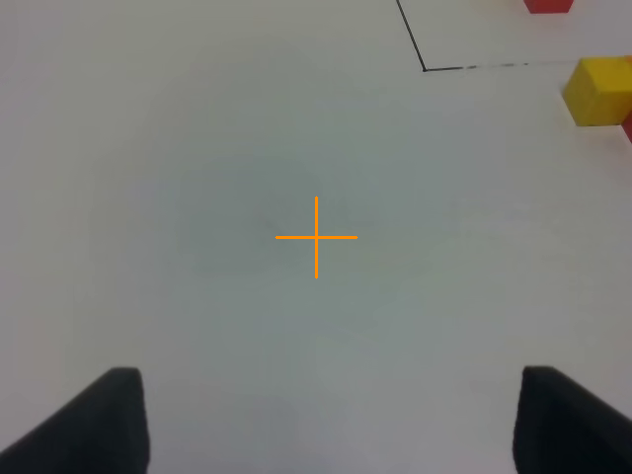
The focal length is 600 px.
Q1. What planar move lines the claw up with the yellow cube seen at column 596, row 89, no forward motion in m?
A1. right: 0.211 metres and up: 0.001 metres

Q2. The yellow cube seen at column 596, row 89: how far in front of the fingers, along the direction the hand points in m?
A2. around 0.371 metres

